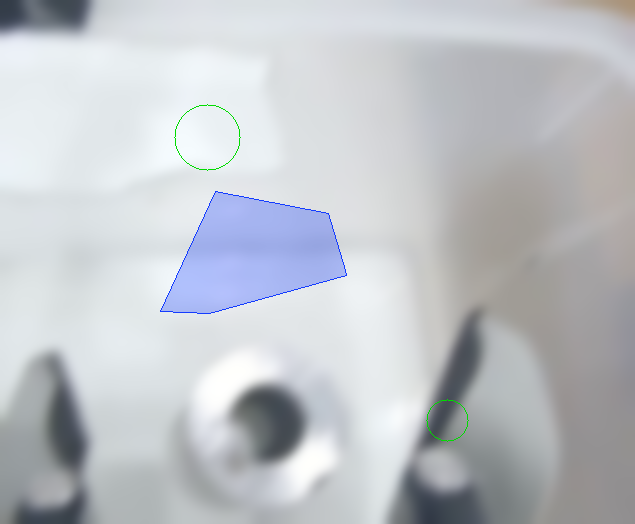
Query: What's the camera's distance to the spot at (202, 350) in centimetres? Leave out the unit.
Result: 17
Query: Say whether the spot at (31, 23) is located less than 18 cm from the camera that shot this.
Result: yes
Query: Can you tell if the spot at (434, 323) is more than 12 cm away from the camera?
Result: yes
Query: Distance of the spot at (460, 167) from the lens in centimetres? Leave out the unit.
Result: 16
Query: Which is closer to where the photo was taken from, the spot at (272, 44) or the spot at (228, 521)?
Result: spot at (272, 44)
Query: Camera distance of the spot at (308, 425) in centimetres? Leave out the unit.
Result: 12
